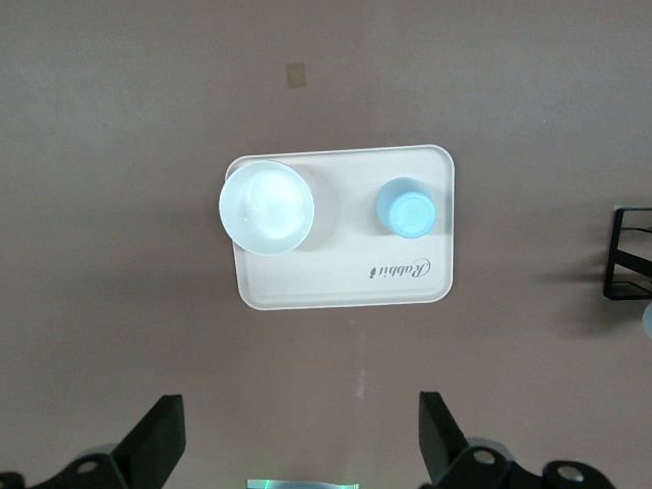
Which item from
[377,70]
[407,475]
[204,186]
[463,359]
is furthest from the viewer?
[407,475]

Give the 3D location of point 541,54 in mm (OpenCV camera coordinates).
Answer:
(271, -238, 497)

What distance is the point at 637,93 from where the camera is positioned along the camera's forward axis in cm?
50.3

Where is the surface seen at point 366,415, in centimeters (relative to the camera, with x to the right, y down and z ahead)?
(6.4, 27.2, 62.7)

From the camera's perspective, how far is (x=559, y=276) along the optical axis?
22.16 inches

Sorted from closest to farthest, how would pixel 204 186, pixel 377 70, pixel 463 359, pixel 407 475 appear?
pixel 377 70, pixel 204 186, pixel 463 359, pixel 407 475

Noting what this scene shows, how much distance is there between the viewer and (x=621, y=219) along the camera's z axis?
53.8cm

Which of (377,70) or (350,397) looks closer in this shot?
(377,70)

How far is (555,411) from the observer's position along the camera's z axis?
61.3 cm

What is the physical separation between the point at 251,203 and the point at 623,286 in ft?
1.76

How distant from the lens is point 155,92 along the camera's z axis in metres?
0.53

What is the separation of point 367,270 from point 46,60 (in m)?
0.51

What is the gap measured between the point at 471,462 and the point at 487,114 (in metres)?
0.50

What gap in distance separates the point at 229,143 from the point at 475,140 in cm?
32.8

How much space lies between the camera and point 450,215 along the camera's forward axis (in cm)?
54.6

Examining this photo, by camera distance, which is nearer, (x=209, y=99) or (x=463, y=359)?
(x=209, y=99)

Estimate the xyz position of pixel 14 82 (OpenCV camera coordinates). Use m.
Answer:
(-0.412, -0.214, 0.529)

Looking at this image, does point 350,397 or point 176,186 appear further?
point 350,397

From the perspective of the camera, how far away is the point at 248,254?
0.57 meters

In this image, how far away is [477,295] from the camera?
0.57 metres

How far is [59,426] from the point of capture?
0.65 m

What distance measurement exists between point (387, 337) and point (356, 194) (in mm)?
219

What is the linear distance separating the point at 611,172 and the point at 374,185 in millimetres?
317
